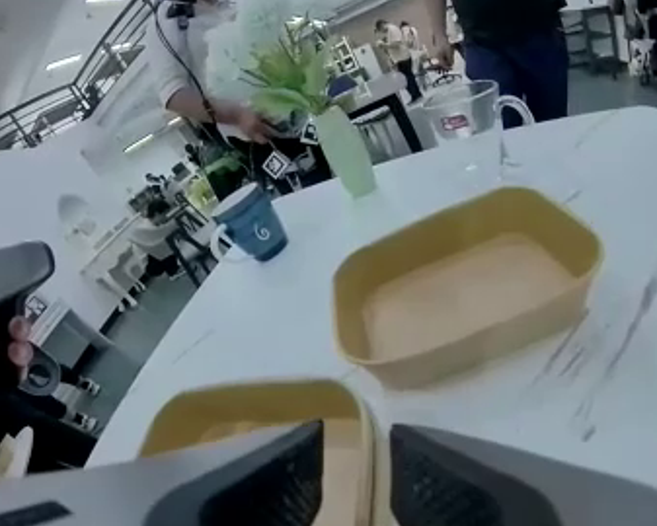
(1) Report the depth value at the point at <566, 205>. No need to be exact. Reply in plain English.
Solution: The z-distance from the camera to the point at <566, 205> is 213 mm.
(2) How far away from the viewer does the point at <88, 300> sit? No need to be exact. Reply in plain English.
Solution: From where the picture was taken, the point at <88, 300> is about 2930 mm away.
(3) does the point at <264, 55> sit further than 200 mm away from the lens
Write 1 for yes and 0 for no.
Solution: 1
(4) Farther one, the point at <470, 149> or the point at <531, 289>? Reply in plain English.
Solution: Of the point at <470, 149> and the point at <531, 289>, the camera is farther from the point at <470, 149>.
